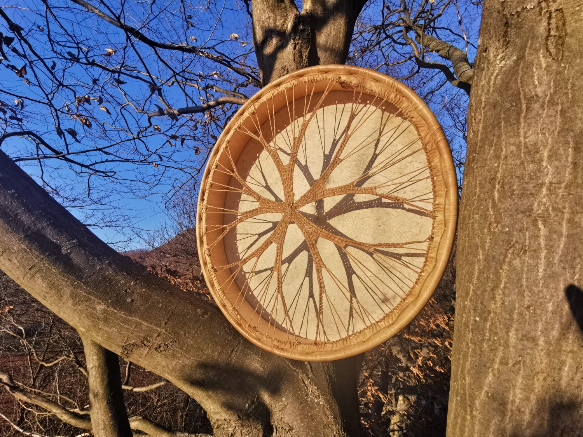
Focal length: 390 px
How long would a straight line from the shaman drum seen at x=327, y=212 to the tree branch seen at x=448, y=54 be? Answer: 1.252 metres
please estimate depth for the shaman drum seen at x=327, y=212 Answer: 0.714 metres
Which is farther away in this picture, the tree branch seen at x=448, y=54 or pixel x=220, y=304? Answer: The tree branch seen at x=448, y=54
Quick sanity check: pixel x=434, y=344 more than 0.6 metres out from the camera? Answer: Yes
